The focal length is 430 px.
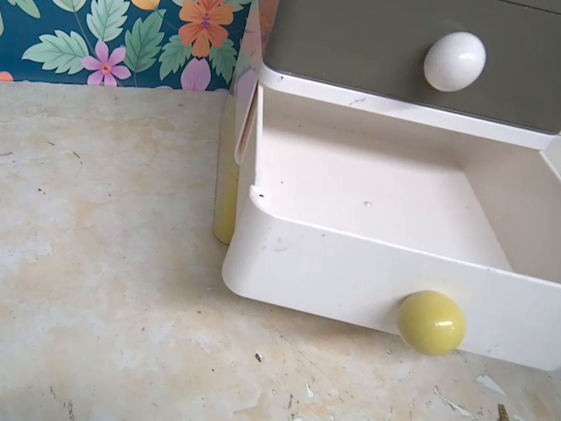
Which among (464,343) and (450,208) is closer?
(464,343)

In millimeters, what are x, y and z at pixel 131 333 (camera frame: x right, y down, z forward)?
(-103, 79, 274)

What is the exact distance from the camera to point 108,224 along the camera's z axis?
33.8 centimetres

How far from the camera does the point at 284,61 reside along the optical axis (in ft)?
0.892

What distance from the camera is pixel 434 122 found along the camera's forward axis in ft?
0.999

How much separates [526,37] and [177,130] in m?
0.321

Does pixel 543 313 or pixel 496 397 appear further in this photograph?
pixel 496 397

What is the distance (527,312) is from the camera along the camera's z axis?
239mm

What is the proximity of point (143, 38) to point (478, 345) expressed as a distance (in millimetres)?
470

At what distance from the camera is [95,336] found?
262mm

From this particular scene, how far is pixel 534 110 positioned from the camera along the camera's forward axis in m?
0.305

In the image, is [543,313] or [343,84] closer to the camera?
[543,313]

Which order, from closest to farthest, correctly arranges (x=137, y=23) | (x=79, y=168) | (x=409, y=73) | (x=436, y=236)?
(x=409, y=73) < (x=436, y=236) < (x=79, y=168) < (x=137, y=23)

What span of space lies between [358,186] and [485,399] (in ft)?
0.562

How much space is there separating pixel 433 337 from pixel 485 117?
0.151 m

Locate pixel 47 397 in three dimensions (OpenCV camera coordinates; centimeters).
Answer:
(-13.8, 10.4, 22.3)

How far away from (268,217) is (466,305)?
0.110 meters

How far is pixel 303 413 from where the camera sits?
0.922 feet

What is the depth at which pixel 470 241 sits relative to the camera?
1.075 feet

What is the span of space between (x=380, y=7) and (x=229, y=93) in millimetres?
317

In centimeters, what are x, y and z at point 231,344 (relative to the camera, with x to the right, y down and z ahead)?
(-3.7, 8.9, 29.7)

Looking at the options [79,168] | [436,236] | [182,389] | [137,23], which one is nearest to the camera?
[182,389]

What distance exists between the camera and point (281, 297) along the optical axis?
0.235 metres
